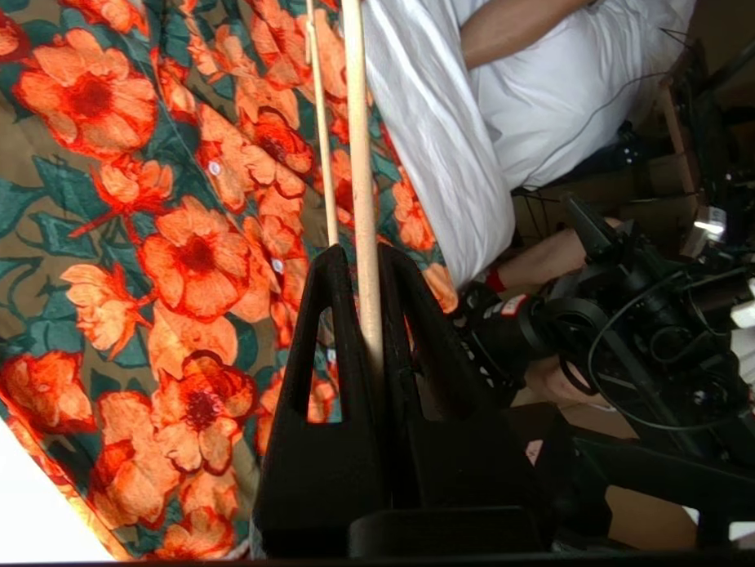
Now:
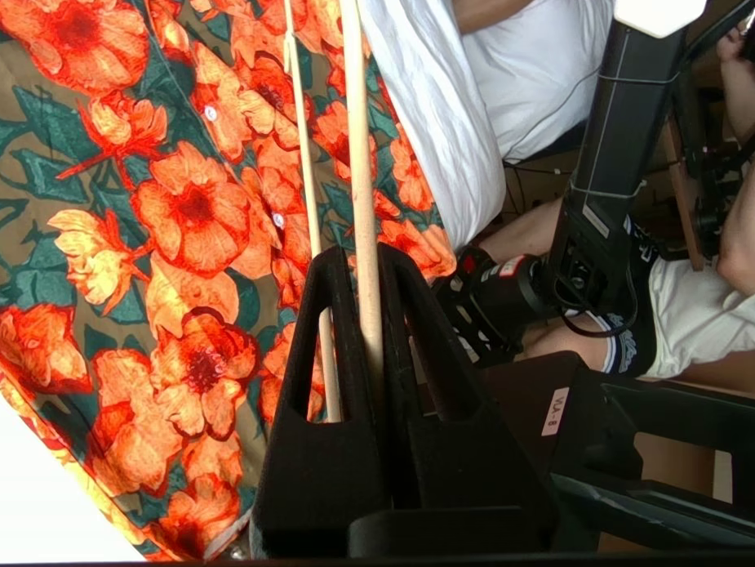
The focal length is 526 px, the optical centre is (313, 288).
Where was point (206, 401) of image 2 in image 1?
[204, 438]
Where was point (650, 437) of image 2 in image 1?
[621, 490]
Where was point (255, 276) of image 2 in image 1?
[254, 320]
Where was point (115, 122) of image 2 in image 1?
[124, 183]
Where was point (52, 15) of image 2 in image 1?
[70, 89]
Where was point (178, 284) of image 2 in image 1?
[179, 330]
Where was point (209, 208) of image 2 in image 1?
[210, 257]
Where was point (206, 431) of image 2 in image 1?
[203, 467]
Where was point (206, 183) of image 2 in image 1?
[209, 234]
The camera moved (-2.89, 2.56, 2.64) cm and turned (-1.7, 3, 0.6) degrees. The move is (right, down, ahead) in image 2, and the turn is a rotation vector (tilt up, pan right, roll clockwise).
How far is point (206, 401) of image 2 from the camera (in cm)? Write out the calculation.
Match in image 1: (204, 438)
Lens distortion: small
Without the rotation = (204, 438) rotated by (1.7, -3, -0.6) degrees = (177, 424)
Parallax in x = 177 - 206 = -29 px
Pixels from centre = 177 - 313 = -136 px
Depth = (focal length · move right - pixels from centre · move ahead) / parallax = (526 · (-2.89) - (-136) · 2.64) / (-29) = (-1520.14 - (-359.04)) / (-29) = -1161.1 / (-29) = 40.0 cm
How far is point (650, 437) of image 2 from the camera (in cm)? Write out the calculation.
Match in image 1: (621, 490)
Lens distortion: small
Without the rotation = (621, 490) rotated by (1.7, -3, -0.6) degrees = (584, 464)
Parallax in x = 584 - 650 = -66 px
Pixels from centre = 584 - 313 = 271 px
Depth = (focal length · move right - pixels from centre · move ahead) / parallax = (526 · (-2.89) - 271 · 2.64) / (-66) = (-1520.14 - 715.44) / (-66) = -2235.58 / (-66) = 33.9 cm
